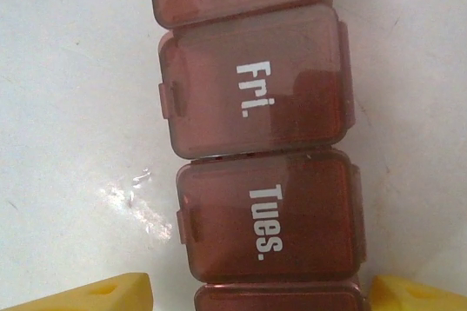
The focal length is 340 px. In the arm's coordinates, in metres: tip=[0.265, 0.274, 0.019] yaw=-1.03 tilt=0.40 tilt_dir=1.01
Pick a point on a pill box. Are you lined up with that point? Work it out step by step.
Pill box: pixel (254, 83)
Spot straight below the gripper: (260, 290)
Error right in the picture ≈ 0.003 m
Error up in the picture ≈ 0.053 m
Picture right, in the arm's axes = (cos(yaw), sin(yaw)) = (cos(-1.03), sin(-1.03)) = (0.515, -0.857)
Picture up, in the arm's axes = (-sin(yaw), cos(yaw)) = (0.857, 0.515)
Move = error right × picture right + error up × picture up = 0.003 × (0.515, -0.857) + 0.053 × (0.857, 0.515) = (0.047, 0.025) m
Target = tip + move = (0.265, 0.274) + (0.047, 0.025) = (0.312, 0.299) m
Distance to move = √(0.047² + 0.025²) = 0.053 m
Lined up (within 0.02 m)? 0.053 ≥ 0.02, so no
